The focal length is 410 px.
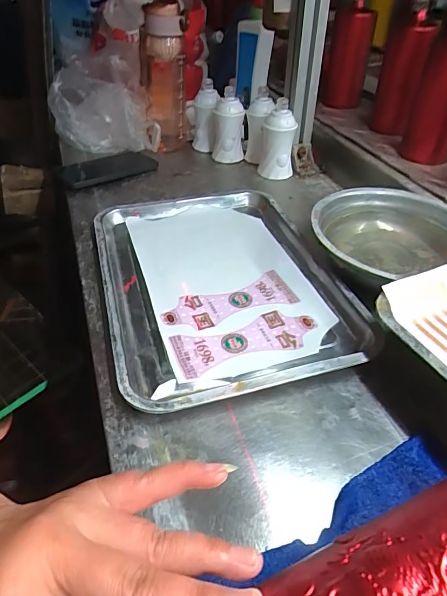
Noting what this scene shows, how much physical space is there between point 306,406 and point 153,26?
0.674 metres

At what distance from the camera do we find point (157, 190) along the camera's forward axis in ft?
2.241

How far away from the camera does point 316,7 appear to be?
0.596 meters

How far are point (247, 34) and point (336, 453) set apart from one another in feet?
2.640

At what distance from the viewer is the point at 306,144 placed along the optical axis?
72.0cm

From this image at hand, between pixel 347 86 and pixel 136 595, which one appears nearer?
pixel 136 595

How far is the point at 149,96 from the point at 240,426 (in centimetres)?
72.2

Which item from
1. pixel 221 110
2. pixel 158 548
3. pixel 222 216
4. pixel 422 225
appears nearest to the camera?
pixel 158 548

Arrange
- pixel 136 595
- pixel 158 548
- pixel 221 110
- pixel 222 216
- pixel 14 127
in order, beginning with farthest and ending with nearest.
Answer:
pixel 14 127 > pixel 221 110 > pixel 222 216 > pixel 158 548 > pixel 136 595

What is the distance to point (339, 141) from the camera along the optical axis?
749mm

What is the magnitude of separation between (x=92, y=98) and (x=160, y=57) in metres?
0.159

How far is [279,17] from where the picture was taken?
2.119 ft

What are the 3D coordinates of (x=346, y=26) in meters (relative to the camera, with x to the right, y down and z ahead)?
(0.247, -0.548, 0.818)

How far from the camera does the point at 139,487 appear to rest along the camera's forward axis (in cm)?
20.1

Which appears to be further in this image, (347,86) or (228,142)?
(347,86)

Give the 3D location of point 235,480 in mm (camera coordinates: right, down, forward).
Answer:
(9, 138, 308)

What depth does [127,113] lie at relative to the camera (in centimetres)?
73.7

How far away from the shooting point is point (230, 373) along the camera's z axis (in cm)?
38.0

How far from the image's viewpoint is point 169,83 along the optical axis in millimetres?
782

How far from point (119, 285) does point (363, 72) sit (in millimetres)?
845

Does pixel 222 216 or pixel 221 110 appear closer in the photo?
pixel 222 216

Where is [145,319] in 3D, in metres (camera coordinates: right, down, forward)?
(-0.084, 0.023, 0.435)

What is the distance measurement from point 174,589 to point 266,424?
0.640 ft
